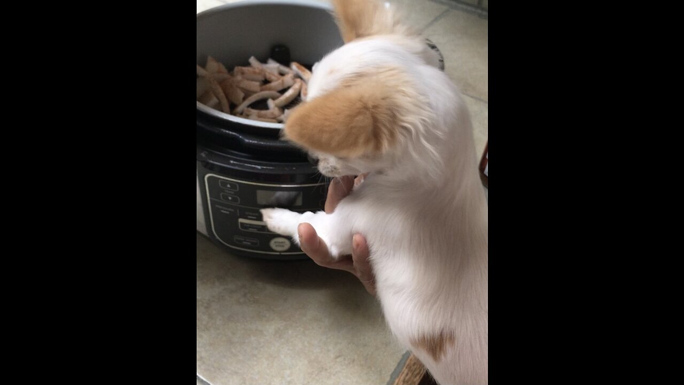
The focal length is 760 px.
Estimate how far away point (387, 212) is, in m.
0.93
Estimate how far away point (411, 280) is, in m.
0.92
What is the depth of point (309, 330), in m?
1.21
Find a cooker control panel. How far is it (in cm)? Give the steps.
Position in the image: (247, 215)
Opposite edges: (210, 212), (322, 208)
Size in pixels = √((322 − 210)² + (212 − 208)²) = 112 px
Real size ≈ 17.0 cm
Depth = focal length × real size / size in pixels = 760 × 17.0 / 112 = 115.4 cm
